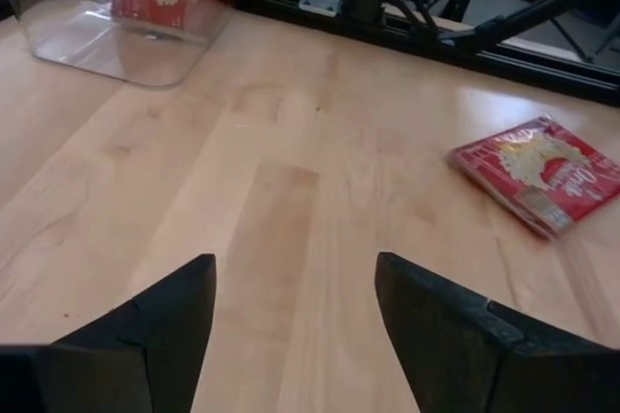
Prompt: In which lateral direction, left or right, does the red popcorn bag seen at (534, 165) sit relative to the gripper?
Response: right

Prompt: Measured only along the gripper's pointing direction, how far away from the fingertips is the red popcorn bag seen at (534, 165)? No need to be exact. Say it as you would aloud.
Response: nine inches

